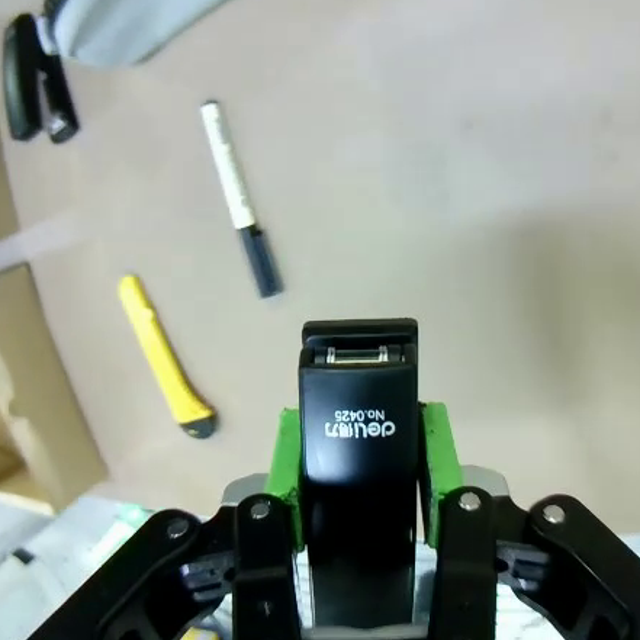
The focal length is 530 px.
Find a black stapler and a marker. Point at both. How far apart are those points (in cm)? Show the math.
Black stapler: at (38, 103), depth ≈ 34.6 cm
Marker: at (222, 151), depth ≈ 33.5 cm
Offset across the image ≈ 16.7 cm
Depth offset = 34.6 - 33.5 = 1.1 cm
Total distance = √(offset across the image² + depth offset²) = √(16.7² + 1.1²) = 16.7 cm
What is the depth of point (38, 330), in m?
0.459
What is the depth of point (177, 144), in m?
0.351
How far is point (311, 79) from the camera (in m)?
0.301
